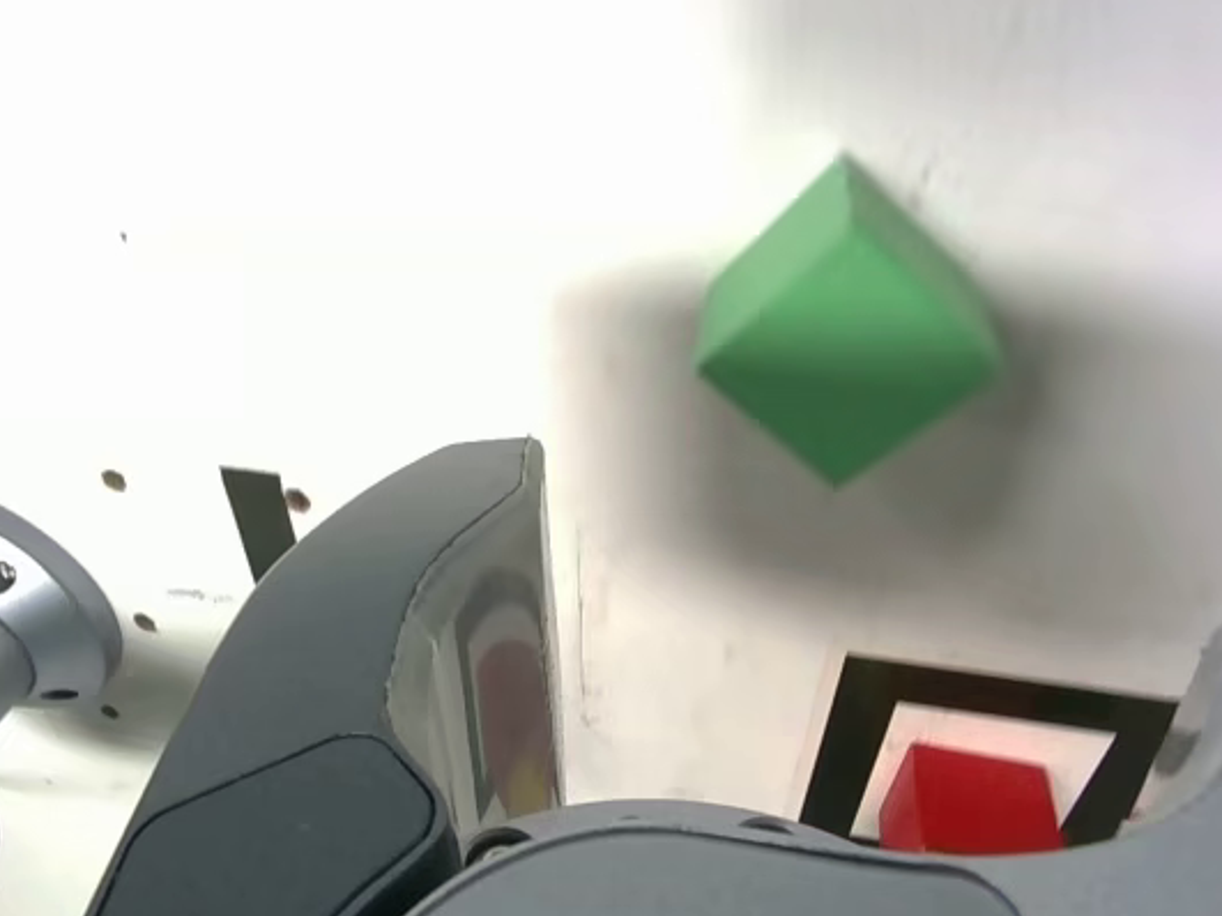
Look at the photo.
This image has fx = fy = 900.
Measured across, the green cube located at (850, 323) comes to 53 mm.
